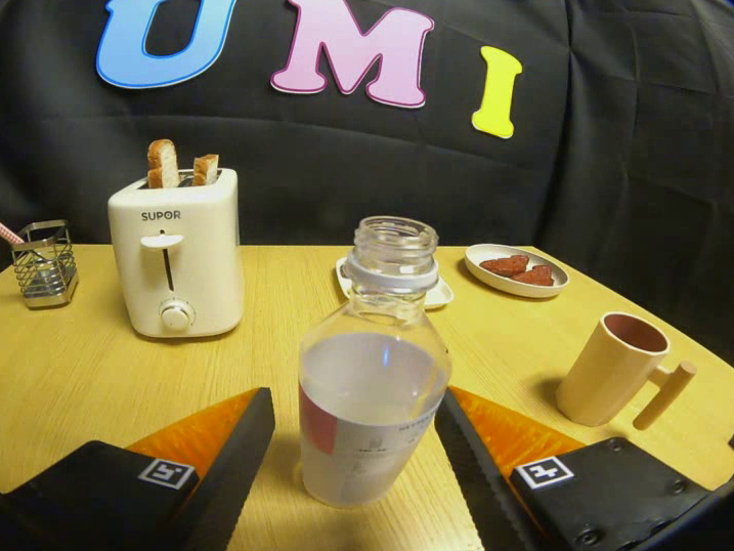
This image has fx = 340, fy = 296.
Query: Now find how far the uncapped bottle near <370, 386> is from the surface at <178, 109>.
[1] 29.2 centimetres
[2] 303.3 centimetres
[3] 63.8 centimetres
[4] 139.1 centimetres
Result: [3]
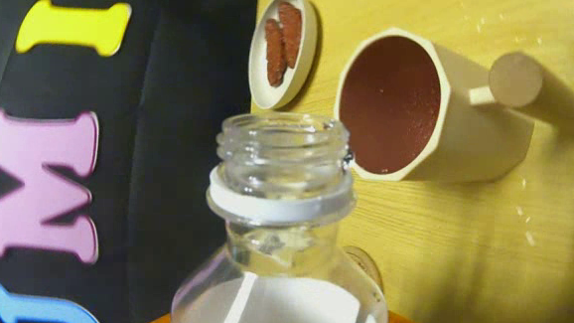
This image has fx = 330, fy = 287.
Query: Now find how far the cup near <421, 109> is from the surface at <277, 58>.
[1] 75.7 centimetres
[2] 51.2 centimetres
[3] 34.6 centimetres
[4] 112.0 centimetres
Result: [3]
